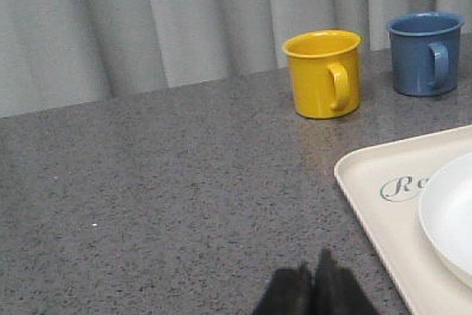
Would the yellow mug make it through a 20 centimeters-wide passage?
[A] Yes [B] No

[A]

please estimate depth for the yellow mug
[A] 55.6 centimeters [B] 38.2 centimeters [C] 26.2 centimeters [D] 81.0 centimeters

[A]

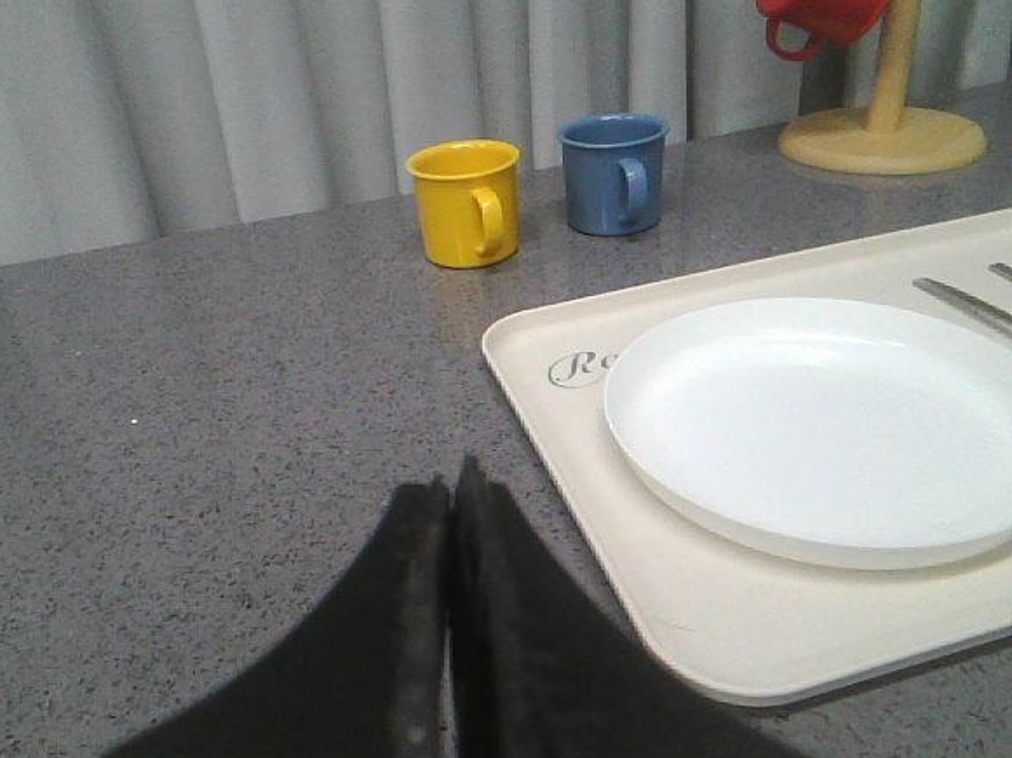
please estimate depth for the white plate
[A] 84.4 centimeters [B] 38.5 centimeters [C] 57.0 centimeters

[B]

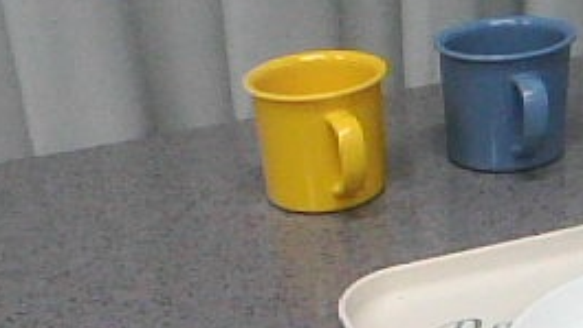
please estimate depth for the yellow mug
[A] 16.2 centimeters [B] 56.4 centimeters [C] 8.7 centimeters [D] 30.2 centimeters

[B]

